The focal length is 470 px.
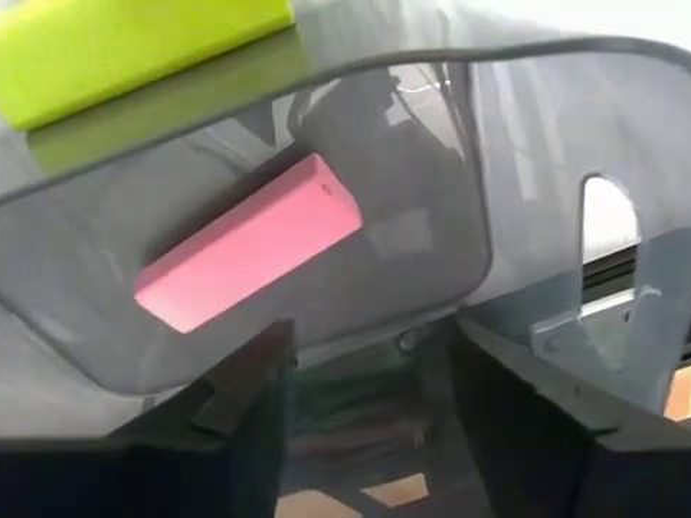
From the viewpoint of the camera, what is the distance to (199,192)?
0.152 metres

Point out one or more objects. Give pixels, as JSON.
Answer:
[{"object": "clear plastic tray", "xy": [618, 158]}]

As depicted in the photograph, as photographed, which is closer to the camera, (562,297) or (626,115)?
(626,115)

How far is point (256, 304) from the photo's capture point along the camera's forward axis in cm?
18.8

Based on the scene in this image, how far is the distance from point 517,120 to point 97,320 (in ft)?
0.563

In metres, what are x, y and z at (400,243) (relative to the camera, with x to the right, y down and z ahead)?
(0.021, -0.006, 0.176)

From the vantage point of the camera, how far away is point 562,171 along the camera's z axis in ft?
0.543

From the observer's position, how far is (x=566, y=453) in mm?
64

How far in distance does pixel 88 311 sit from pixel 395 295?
0.402ft

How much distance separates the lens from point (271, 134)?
14.2 cm

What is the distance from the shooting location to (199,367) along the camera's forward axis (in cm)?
20.8

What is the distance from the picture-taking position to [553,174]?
6.53 inches

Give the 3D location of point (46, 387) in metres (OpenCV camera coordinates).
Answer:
(-0.135, 0.058, 0.205)

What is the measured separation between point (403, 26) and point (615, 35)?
2.53 inches

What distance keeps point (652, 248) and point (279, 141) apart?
0.512ft

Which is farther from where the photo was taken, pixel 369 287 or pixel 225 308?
pixel 369 287

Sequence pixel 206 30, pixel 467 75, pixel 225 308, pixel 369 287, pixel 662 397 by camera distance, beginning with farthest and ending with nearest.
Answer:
pixel 662 397 > pixel 369 287 > pixel 225 308 > pixel 467 75 > pixel 206 30

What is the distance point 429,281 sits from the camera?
191mm
